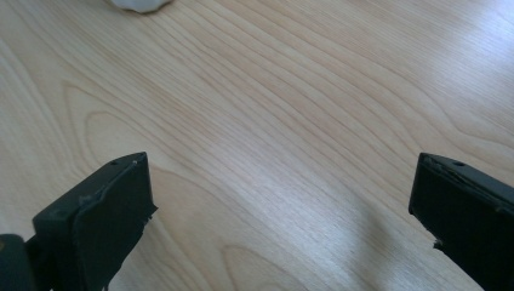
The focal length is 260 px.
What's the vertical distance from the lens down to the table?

Around 113 mm.

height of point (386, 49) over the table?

Around 0 mm.

